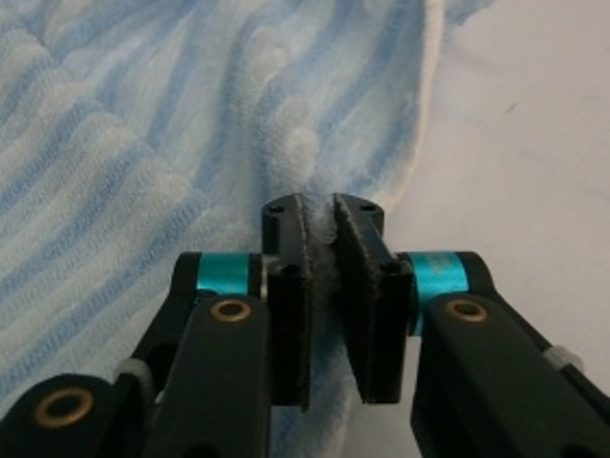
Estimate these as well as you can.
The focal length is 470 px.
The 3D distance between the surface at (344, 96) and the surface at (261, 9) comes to 44 mm.
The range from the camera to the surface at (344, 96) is 128 mm.
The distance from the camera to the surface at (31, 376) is 86 mm.
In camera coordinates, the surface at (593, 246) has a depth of 124 mm.
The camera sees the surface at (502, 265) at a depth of 119 mm.
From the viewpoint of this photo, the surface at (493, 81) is 149 mm away.
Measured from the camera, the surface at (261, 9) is 145 mm away.
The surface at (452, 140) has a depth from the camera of 136 mm.
